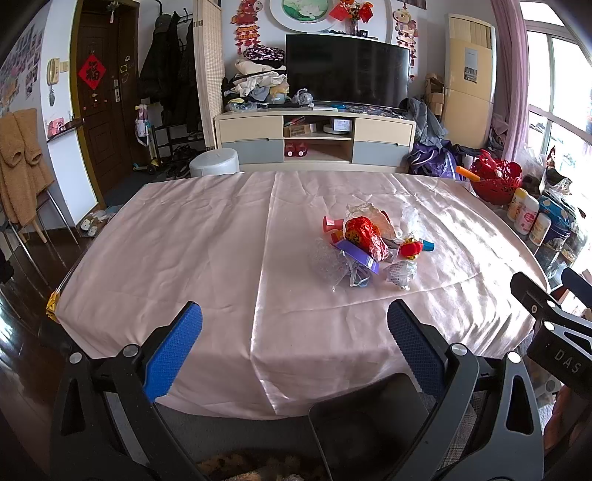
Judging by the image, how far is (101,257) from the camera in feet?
1.114

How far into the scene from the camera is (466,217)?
0.444 meters

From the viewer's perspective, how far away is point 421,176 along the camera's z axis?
63.2 centimetres

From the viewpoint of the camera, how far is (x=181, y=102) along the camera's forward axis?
58.98 inches

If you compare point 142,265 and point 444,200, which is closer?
point 142,265

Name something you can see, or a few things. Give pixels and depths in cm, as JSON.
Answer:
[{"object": "pink tablecloth", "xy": [207, 244], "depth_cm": 37.2}, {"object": "crumpled red wrapper", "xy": [360, 233], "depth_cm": 27.9}, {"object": "purple lid", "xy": [356, 255], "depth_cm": 27.3}, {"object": "TV cabinet", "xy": [314, 139], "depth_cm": 153.5}, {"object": "white stool", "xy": [214, 167], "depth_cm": 117.9}]

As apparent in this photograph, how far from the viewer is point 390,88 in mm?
1564

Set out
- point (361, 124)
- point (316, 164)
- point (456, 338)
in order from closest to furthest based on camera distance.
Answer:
point (456, 338) → point (361, 124) → point (316, 164)

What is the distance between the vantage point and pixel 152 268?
12.78 inches

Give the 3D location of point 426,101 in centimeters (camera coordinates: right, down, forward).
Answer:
(115.2, -121.2, 150.3)

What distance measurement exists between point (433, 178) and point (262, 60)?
5.171 ft

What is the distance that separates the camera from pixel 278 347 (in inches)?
9.13

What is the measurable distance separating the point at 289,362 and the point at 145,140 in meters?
2.269

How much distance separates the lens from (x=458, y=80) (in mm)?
1202

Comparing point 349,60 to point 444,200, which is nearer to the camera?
point 444,200

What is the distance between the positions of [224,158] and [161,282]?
1.136 m

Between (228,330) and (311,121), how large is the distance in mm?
1645

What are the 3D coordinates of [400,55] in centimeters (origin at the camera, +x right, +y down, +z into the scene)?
(91.6, -161.2, 136.8)
